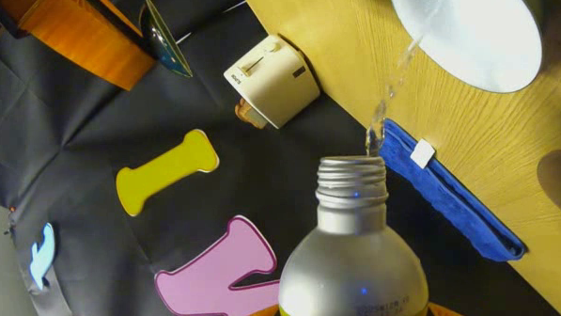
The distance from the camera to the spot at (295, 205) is 67.4 cm.
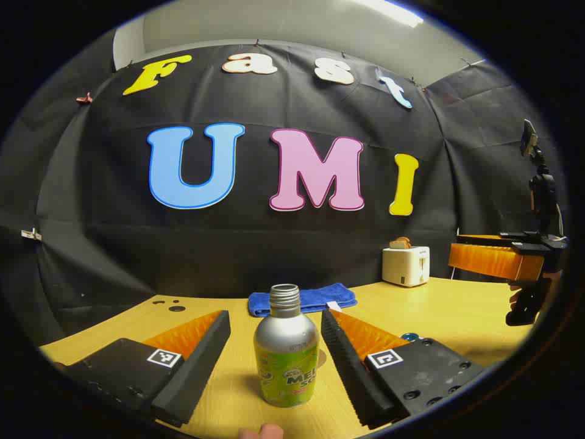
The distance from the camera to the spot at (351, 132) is 72.5 cm.
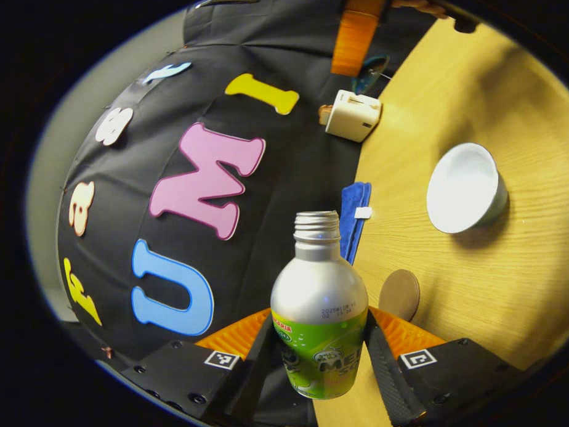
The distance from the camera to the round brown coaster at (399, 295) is 22.0 cm.
